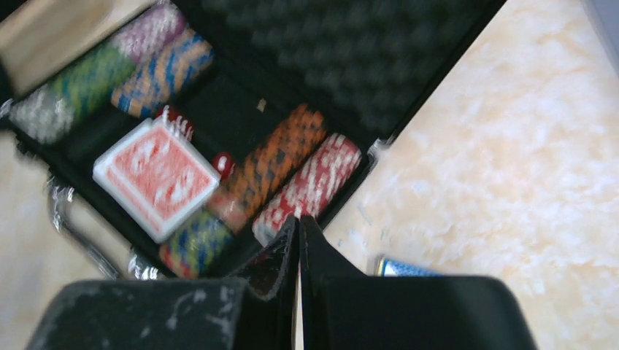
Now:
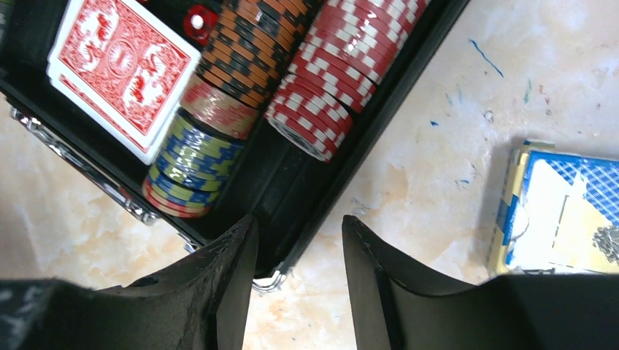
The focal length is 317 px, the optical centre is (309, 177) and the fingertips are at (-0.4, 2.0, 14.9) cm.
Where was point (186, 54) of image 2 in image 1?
[210, 178]
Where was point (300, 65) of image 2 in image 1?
[282, 201]
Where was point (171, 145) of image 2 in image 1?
[196, 229]
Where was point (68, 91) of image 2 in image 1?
[110, 182]
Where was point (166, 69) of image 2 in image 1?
[194, 184]
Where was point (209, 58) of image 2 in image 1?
[234, 186]
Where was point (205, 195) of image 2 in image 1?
[202, 265]
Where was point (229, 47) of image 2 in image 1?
[247, 183]
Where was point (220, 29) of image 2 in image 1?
[244, 172]
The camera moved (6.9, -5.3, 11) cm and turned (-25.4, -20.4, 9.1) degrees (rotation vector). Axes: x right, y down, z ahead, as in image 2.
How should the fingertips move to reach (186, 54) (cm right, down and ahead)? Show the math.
Match in image 1: (210, 178)
Lens distortion: small
Corrected for the turn = (210, 178) rotated by (25.4, 20.4, -9.1) degrees = (313, 38)
Disparity in x = 313 - 186 = 127 px
Pixels from centre = 313 - 309 = 4 px
Depth = (focal length * move right - pixels from centre * move ahead) / disparity = (317 * 6.9 - 4 * 11) / 127 = (2187.3 - 44) / 127 = 2143.3 / 127 = 16.9 cm
Right of the camera = (x - centre x) * depth / focal length = (186 - 309) * 16.9 / 317 = -6.6 cm
Down from the camera = (y - centre y) * depth / focal length = (54 - 177) * 16.9 / 317 = -6.6 cm
From the fingertips = (right, down, depth) - fingertips = (-6.6, -6.6, 16.9) - (-0.4, 2.0, 14.9) = (-6.2, -8.6, 2.0) cm
Between the fingers? no
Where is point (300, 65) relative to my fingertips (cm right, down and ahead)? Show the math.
Match in image 1: (282, 201)
Lens distortion: small
Corrected for the turn = (282, 201) rotated by (25.4, 20.4, -9.1) degrees = (393, 47)
Disparity in x = 393 - 300 = 93 px
Pixels from centre = 393 - 309 = 84 px
Depth = (focal length * move right - pixels from centre * move ahead) / disparity = (317 * 6.9 - 84 * 11) / 93 = (2187.3 - 924) / 93 = 1263.3 / 93 = 13.6 cm
Right of the camera = (x - centre x) * depth / focal length = (300 - 309) * 13.6 / 317 = -0.4 cm
Down from the camera = (y - centre y) * depth / focal length = (65 - 177) * 13.6 / 317 = -4.8 cm
From the fingertips = (right, down, depth) - fingertips = (-0.4, -4.8, 13.6) - (-0.4, 2.0, 14.9) = (0.0, -6.8, -1.3) cm
Between the fingers? no
